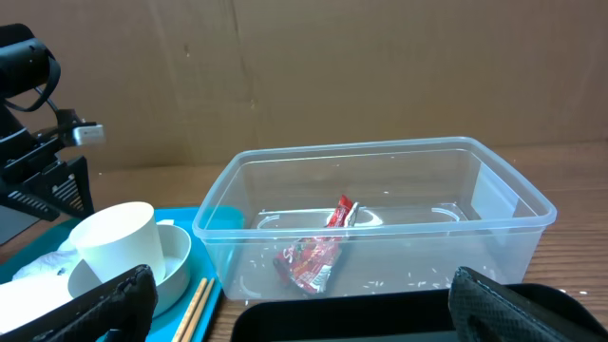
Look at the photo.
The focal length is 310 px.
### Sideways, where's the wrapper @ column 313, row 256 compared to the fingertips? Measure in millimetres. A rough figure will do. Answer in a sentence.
Laterally, the wrapper @ column 313, row 256 lies away from the gripper tips by 11 mm right.

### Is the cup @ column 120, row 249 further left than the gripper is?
yes

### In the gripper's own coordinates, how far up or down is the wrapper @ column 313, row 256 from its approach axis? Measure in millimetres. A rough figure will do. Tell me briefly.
It's 120 mm down in the gripper's frame.

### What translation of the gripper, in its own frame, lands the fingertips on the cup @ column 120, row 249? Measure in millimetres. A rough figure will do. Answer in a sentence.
It's 172 mm left, 117 mm down and 158 mm forward in the gripper's frame.

